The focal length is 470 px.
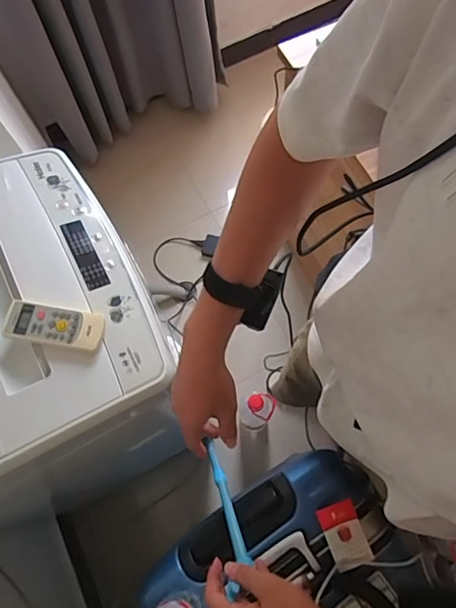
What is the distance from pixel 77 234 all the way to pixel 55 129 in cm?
133.4

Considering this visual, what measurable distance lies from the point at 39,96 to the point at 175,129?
0.556 m

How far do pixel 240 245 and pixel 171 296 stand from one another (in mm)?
1215

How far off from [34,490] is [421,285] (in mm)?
747

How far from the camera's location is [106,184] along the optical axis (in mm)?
1961

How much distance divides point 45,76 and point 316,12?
1235 mm

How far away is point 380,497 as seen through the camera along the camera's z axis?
0.819 m

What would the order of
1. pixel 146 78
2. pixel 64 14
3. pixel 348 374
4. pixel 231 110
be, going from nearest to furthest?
pixel 348 374
pixel 64 14
pixel 146 78
pixel 231 110

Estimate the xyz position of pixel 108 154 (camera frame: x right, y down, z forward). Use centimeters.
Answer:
(-50.0, -62.9, 193.3)

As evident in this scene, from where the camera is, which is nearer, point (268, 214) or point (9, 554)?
point (268, 214)

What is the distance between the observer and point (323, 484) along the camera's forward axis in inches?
31.50

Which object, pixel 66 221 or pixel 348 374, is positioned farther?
pixel 66 221

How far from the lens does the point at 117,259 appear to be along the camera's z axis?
73.4 cm

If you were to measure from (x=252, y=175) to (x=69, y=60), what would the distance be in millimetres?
1535

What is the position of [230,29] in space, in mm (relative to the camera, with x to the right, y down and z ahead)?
(10, -1111, 1848)

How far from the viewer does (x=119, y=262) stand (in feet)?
2.409

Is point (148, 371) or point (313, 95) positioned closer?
point (313, 95)

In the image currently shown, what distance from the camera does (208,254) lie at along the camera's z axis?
169.4 cm

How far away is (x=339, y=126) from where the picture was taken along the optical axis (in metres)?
0.348

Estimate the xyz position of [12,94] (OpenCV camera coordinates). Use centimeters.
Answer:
(-75.9, -73.7, 161.9)

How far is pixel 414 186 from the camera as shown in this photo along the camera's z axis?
0.286 m

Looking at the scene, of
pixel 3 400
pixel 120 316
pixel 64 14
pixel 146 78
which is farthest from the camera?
pixel 146 78

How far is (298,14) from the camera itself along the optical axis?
6.621 feet
